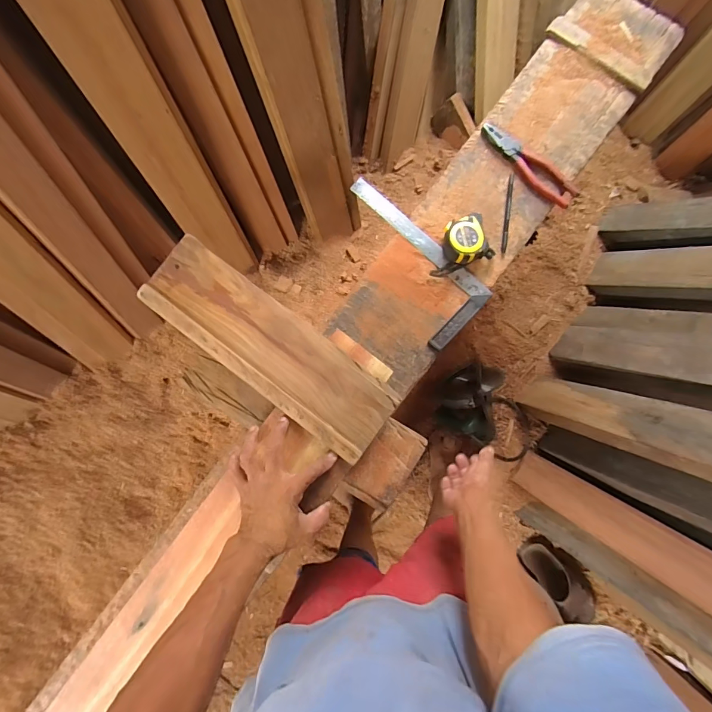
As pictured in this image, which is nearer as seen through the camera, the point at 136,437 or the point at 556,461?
the point at 136,437

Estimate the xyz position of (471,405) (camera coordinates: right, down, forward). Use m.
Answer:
(0.297, 0.128, 1.023)

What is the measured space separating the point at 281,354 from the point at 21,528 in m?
0.664

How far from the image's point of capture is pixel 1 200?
0.543 m

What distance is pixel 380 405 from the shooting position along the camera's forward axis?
21.69 inches

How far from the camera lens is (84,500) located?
78.9 centimetres

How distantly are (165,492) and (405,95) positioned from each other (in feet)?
3.565

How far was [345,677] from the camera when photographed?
343mm

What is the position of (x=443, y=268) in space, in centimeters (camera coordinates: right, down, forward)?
(14.3, -14.2, 64.7)

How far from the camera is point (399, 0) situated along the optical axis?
0.839 m

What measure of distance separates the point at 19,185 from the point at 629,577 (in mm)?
1343

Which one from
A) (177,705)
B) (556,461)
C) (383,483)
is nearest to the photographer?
(177,705)

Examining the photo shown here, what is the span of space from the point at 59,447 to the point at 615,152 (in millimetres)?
1616

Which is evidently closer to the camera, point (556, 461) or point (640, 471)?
point (640, 471)

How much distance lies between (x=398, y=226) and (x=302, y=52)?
29.8cm

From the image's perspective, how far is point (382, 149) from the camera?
106.1cm

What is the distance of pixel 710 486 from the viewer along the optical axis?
0.752 m

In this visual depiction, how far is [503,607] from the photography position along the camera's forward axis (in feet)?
1.368

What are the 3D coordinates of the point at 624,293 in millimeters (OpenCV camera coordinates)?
(725, -169, 1074)

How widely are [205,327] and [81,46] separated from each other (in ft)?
1.236

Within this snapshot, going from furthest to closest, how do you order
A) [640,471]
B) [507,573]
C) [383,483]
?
[640,471] → [383,483] → [507,573]

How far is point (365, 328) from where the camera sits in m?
0.653

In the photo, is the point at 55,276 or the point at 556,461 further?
the point at 556,461
